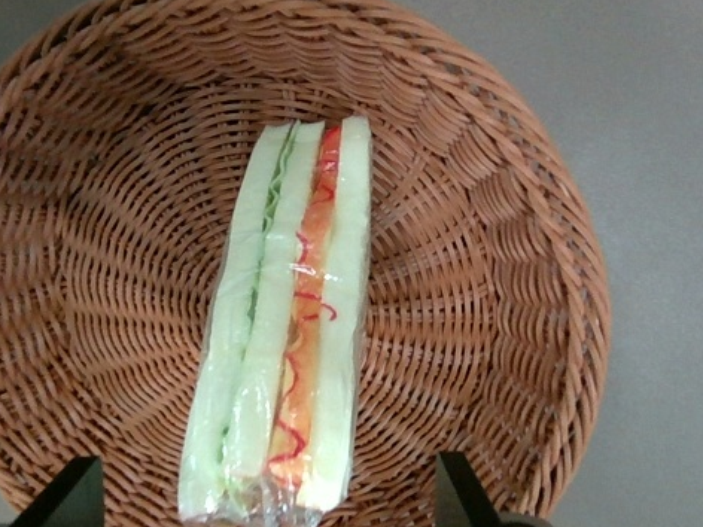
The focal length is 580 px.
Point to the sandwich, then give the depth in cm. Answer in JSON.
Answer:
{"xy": [282, 337], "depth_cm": 18.7}

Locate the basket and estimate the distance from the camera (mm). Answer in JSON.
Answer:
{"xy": [52, 203], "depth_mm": 275}

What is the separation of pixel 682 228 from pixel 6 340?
324 mm

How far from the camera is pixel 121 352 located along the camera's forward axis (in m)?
0.29

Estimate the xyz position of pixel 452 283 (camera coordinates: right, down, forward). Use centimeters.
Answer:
(4.6, 0.9, 26.3)

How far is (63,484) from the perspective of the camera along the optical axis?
12.7 cm

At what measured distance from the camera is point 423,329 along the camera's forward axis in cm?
26.9

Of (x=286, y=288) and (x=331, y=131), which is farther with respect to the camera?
(x=331, y=131)

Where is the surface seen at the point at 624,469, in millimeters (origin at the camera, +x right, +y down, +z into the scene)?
(138, 104, 295)

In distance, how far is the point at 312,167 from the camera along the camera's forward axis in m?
0.22

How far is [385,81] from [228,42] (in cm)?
6.5

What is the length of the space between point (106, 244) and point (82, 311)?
0.04 meters

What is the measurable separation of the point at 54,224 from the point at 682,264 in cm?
30.0

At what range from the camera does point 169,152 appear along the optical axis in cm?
26.4

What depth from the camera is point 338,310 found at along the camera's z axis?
194 mm

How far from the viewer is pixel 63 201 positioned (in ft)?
0.91

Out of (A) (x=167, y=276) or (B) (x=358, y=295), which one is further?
(A) (x=167, y=276)

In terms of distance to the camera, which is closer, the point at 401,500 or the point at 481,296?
the point at 481,296

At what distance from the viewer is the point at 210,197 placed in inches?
10.50
